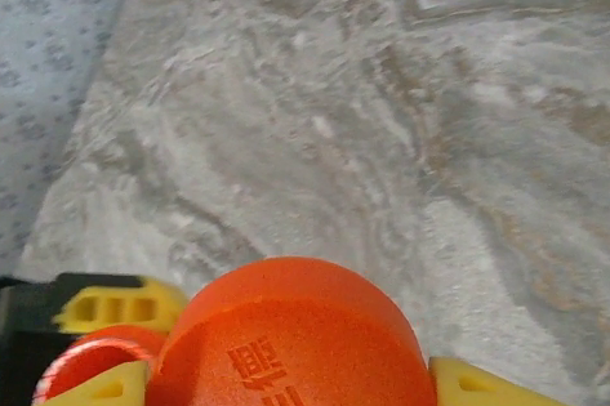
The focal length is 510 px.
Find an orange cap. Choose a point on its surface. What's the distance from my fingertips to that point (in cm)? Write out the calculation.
Where the fingertips would meet: pixel (289, 392), depth ≈ 9.3 cm
Orange cap: pixel (289, 400), depth ≈ 8.5 cm
Forward = object depth - fingertip depth = 8.5 - 9.3 = -0.8 cm
Right of the fingertips ≈ 0.0 cm
Down from the fingertips ≈ -0.2 cm
Total distance = √(forward² + right² + down²) = √((-0.8)² + 0.0² + (-0.2)²) = 0.8 cm
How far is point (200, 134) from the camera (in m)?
0.59
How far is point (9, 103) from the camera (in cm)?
74.0
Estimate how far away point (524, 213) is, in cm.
36.4
